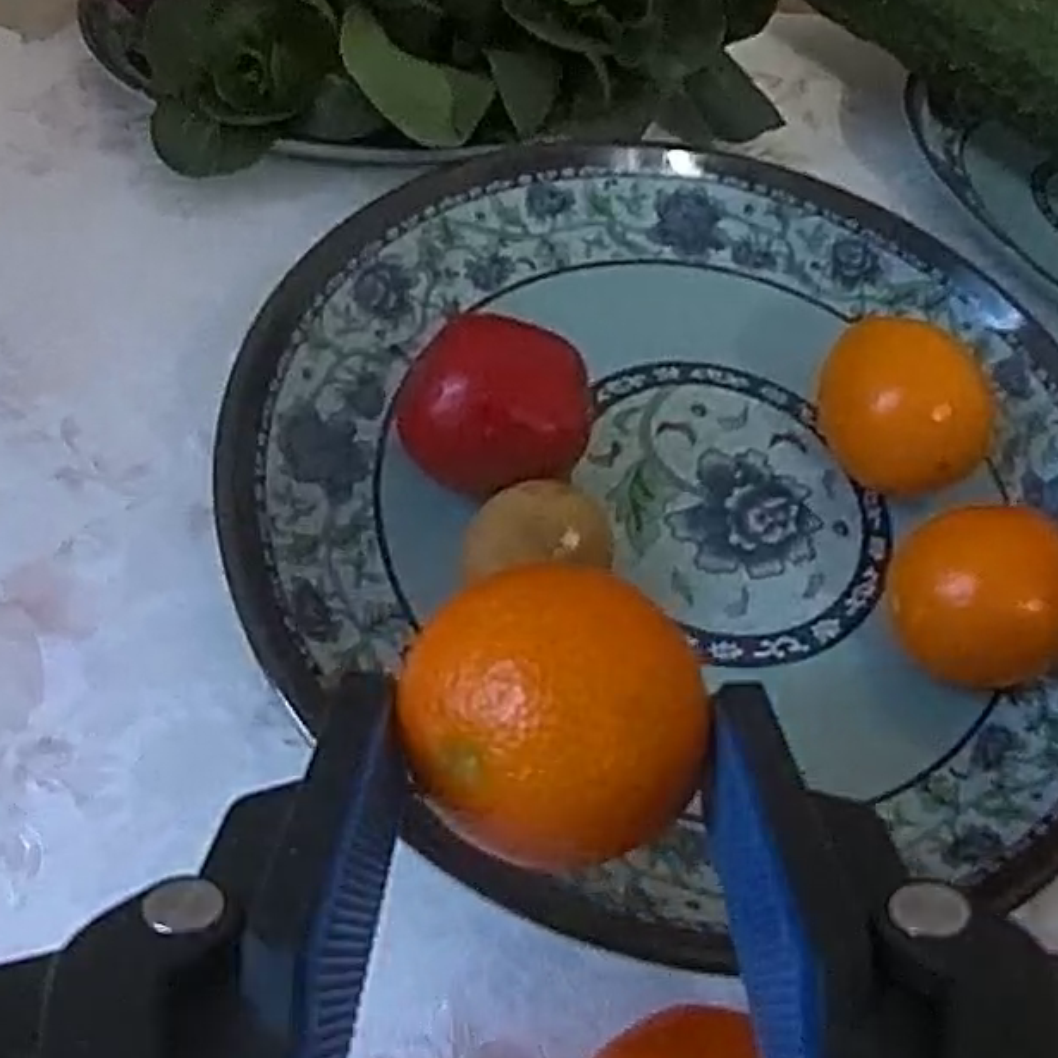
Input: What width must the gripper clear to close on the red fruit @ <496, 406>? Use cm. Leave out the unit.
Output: 3.0
